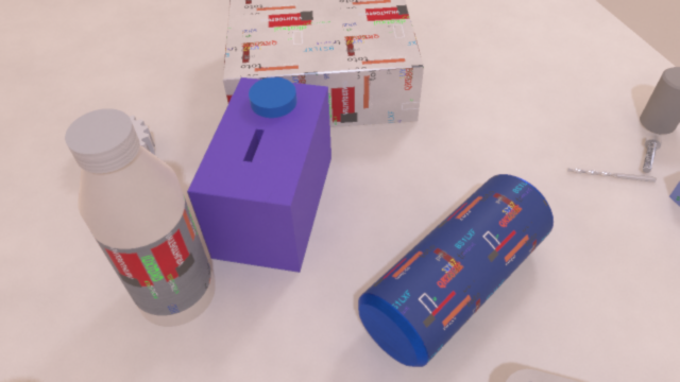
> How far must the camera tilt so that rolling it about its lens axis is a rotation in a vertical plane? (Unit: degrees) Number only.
50
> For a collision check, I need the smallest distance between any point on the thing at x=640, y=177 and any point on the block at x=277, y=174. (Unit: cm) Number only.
18.1
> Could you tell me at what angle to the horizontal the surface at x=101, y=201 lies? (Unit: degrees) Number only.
67
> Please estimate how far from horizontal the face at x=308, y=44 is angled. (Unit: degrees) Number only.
0
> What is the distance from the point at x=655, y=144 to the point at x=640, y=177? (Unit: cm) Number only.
3.6
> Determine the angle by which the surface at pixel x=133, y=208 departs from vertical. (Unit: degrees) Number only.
23
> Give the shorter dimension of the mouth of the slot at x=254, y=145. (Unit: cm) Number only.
0.6
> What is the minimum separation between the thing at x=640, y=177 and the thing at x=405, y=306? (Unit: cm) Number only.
7.3
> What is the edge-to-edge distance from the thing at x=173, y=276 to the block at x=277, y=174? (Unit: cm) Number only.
0.6
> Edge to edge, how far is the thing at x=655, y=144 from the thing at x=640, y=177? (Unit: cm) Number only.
0.3
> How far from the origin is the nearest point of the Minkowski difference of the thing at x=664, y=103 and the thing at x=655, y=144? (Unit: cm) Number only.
1.4
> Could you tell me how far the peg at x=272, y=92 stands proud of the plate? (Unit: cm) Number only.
0.9
